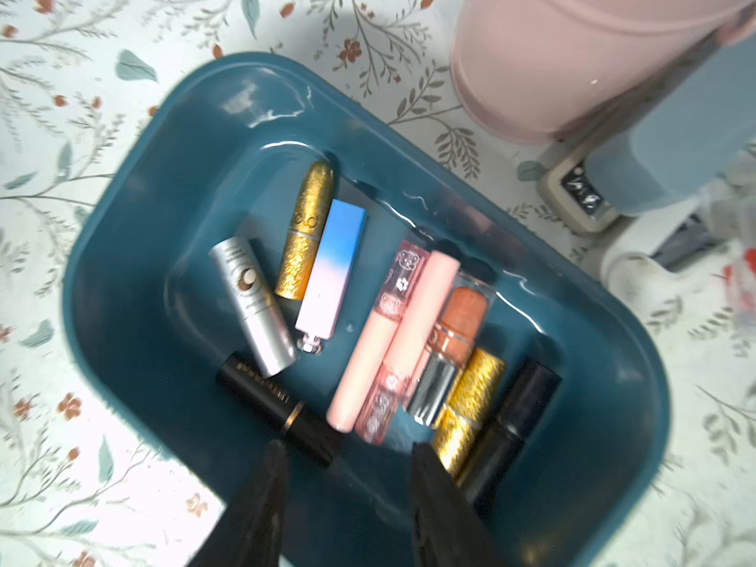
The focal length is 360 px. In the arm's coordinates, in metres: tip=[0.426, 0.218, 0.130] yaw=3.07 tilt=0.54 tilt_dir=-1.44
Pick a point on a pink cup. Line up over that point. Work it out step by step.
Pink cup: pixel (567, 28)
Going straight down, the gripper lands at: (378, 373)
Gap right in the picture ≈ 0.065 m
Gap up in the picture ≈ 0.122 m
Picture right, in the arm's axes = (cos(yaw), sin(yaw)) = (cos(3.07), sin(3.07)) = (-0.997, 0.072)
Picture up, in the arm's axes = (-sin(yaw), cos(yaw)) = (-0.072, -0.997)
Move = gap right × picture right + gap up × picture up = 0.065 × (-0.997, 0.072) + 0.122 × (-0.072, -0.997) = (-0.074, -0.117) m
Target = tip + move = (0.426, 0.218) + (-0.074, -0.117) = (0.352, 0.101) m
Distance to move = √((-0.074)² + (-0.117)²) = 0.138 m
Already lined up (within 0.02 m)? 0.138 ≥ 0.02, so no
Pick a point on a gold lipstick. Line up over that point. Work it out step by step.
Gold lipstick: pixel (317, 187)
Going straight down, the gripper lands at: (378, 373)
Gap right in the picture ≈ -0.034 m
Gap up in the picture ≈ 0.096 m
Picture right, in the arm's axes = (cos(yaw), sin(yaw)) = (cos(3.07), sin(3.07)) = (-0.997, 0.072)
Picture up, in the arm's axes = (-sin(yaw), cos(yaw)) = (-0.072, -0.997)
Move = gap right × picture right + gap up × picture up = -0.034 × (-0.997, 0.072) + 0.096 × (-0.072, -0.997) = (0.027, -0.098) m
Target = tip + move = (0.426, 0.218) + (0.027, -0.098) = (0.453, 0.120) m
Distance to move = √(0.027² + (-0.098)²) = 0.102 m
Already lined up (within 0.02 m)? 0.102 ≥ 0.02, so no
